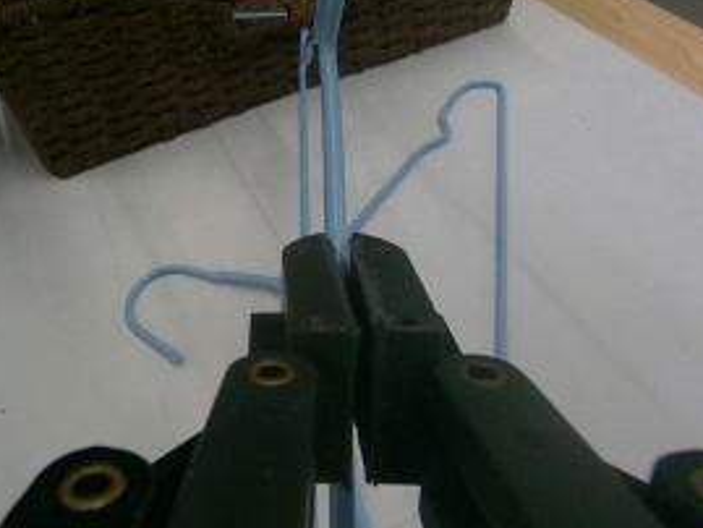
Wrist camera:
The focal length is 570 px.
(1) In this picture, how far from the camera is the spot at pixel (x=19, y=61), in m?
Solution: 0.298 m.
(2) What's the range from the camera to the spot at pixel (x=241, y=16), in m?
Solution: 0.347 m.
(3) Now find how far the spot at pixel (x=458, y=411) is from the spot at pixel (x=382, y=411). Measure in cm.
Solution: 1.3 cm.
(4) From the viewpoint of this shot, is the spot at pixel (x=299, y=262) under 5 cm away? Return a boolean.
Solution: False
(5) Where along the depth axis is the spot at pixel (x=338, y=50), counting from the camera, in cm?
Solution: 40.8 cm.
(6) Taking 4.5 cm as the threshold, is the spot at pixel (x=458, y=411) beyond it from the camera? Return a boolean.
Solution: True
